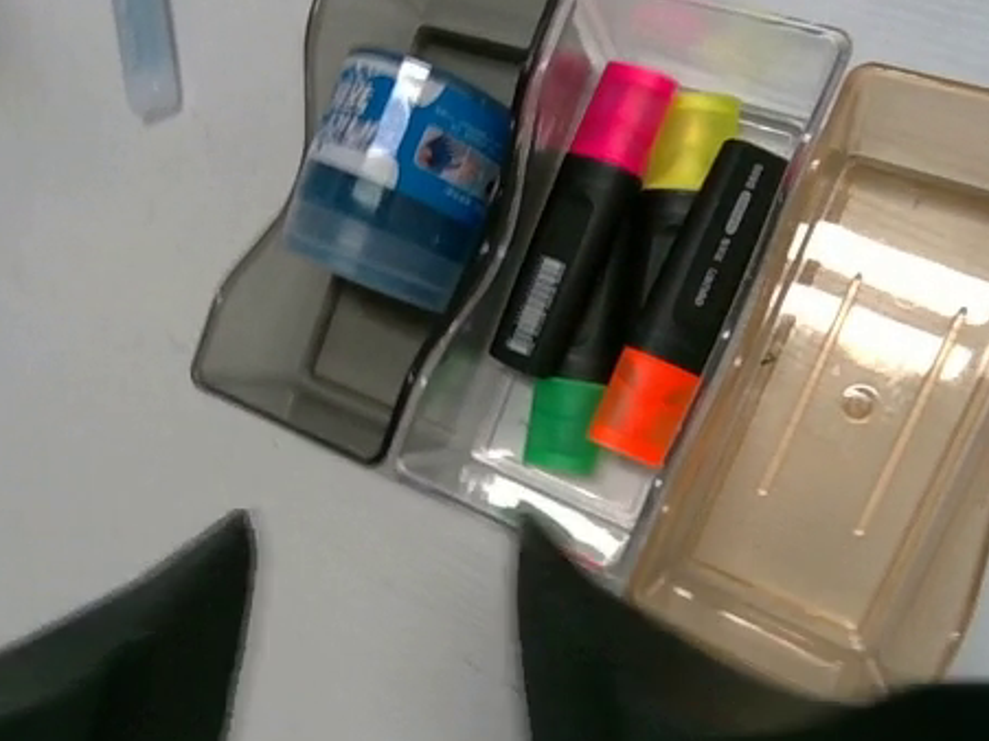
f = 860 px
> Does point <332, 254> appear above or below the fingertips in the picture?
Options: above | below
above
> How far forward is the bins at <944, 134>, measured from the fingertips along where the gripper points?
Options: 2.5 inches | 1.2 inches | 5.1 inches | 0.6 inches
5.1 inches
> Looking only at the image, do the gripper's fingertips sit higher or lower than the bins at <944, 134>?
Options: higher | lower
lower
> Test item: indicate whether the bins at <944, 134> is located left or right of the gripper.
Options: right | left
right
